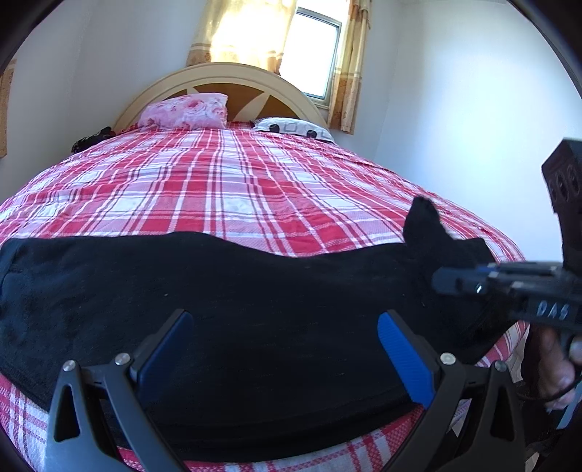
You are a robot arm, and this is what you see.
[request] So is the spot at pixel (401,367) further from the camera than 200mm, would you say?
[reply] no
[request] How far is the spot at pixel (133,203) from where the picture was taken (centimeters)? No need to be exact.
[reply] About 26cm from the camera.
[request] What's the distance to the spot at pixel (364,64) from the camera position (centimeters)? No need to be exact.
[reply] 149cm.
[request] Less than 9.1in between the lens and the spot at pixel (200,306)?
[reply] yes
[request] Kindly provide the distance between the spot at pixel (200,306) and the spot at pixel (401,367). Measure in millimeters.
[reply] That's roughly 120mm.
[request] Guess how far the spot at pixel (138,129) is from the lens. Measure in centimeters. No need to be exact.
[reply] The camera is 108cm from the spot at pixel (138,129).
